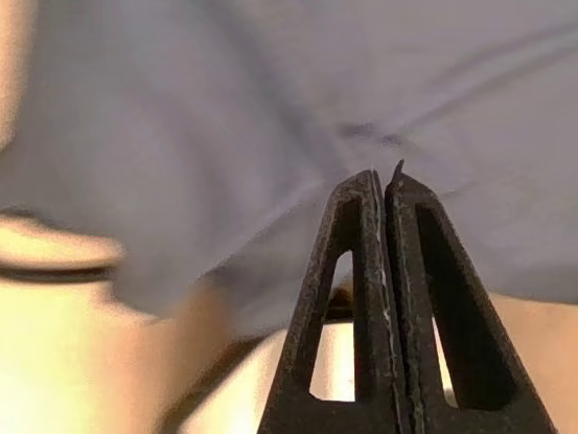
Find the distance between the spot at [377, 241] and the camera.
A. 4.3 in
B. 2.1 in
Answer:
A. 4.3 in
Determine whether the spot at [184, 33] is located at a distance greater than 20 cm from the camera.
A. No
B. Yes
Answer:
B. Yes
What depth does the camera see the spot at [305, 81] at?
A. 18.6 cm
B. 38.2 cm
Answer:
B. 38.2 cm
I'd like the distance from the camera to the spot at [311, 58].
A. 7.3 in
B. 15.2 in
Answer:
B. 15.2 in
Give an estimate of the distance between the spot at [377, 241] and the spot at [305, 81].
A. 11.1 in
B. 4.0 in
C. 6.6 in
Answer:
A. 11.1 in
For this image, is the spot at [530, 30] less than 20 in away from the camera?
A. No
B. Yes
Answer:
B. Yes
